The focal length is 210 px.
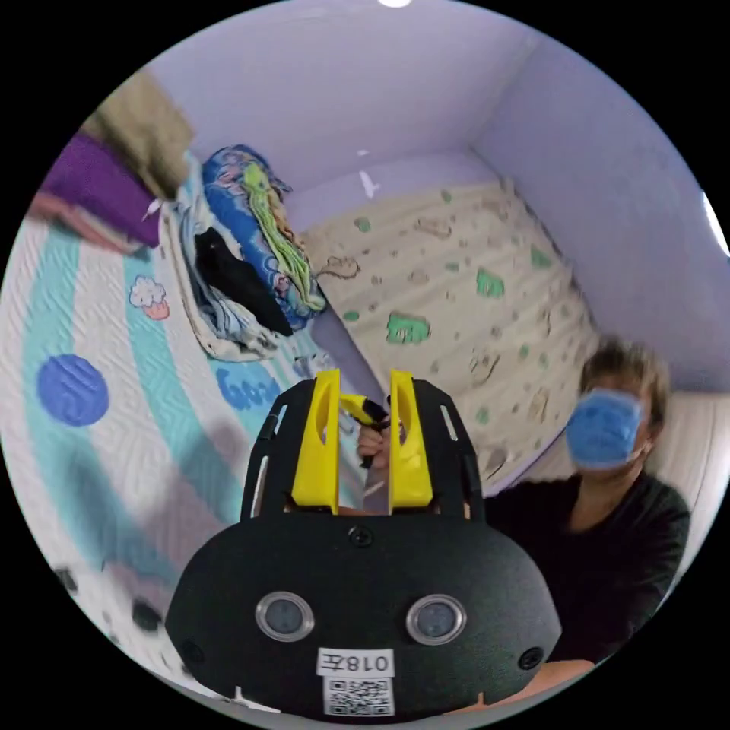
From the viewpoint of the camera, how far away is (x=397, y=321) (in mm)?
1229

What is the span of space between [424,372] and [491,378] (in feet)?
1.590

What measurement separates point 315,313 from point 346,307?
203 millimetres

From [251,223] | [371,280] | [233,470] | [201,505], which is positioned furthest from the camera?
[371,280]

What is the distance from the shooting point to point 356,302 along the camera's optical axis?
47.61 inches

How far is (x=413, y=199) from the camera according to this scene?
1.249m

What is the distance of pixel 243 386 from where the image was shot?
38.8 centimetres

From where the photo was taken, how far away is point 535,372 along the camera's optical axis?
4.260ft

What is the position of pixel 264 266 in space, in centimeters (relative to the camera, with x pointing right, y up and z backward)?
(-38.2, 38.8, -68.7)

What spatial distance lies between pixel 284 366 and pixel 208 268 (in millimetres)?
444

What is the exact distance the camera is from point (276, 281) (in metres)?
0.715

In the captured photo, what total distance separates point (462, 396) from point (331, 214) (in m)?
1.523

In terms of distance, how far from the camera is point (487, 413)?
1.286m

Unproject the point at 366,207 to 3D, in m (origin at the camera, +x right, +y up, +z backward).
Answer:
(-0.007, 1.143, -1.239)

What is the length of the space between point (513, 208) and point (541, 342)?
122.0cm

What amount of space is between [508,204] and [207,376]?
233.6cm

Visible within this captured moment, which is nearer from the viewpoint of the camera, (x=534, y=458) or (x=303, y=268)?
(x=303, y=268)

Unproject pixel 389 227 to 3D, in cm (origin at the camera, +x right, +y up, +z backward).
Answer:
(15.0, 95.5, -123.7)

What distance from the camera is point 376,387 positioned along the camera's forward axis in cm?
127.5

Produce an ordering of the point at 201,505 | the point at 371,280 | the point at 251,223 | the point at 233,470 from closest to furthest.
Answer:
the point at 201,505 < the point at 233,470 < the point at 251,223 < the point at 371,280

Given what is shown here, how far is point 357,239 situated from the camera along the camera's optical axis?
48.44 inches

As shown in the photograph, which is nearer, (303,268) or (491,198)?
(303,268)

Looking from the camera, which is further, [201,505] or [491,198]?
[491,198]
